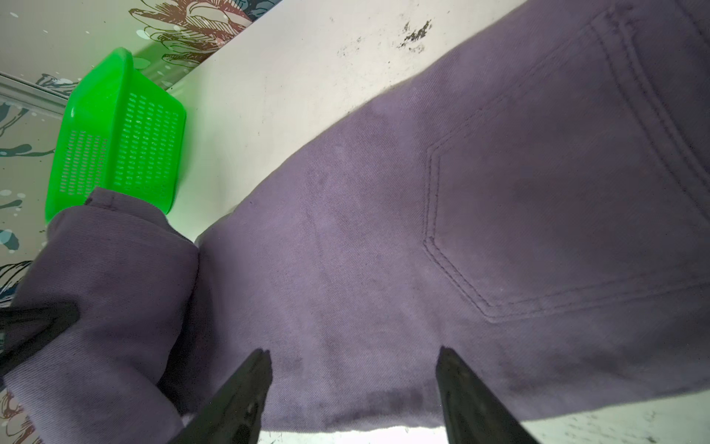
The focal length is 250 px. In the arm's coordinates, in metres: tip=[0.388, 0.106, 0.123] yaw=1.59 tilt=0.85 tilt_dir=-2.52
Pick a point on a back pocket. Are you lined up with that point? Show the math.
Back pocket: pixel (557, 211)
Going straight down, the gripper lands at: (426, 324)
Gap right in the picture ≈ 0.078 m
Gap up in the picture ≈ 0.065 m
Picture right, in the arm's axes = (cos(yaw), sin(yaw)) = (cos(1.59), sin(1.59)) = (-0.019, 1.000)
Picture up, in the arm's axes = (-sin(yaw), cos(yaw)) = (-1.000, -0.019)
Move = gap right × picture right + gap up × picture up = 0.078 × (-0.019, 1.000) + 0.065 × (-1.000, -0.019) = (-0.066, 0.077) m
Target = tip + move = (0.388, 0.106) + (-0.066, 0.077) = (0.322, 0.183) m
Length of the move = √((-0.066)² + 0.077²) = 0.101 m
Lined up (within 0.02 m)? 0.101 ≥ 0.02, so no
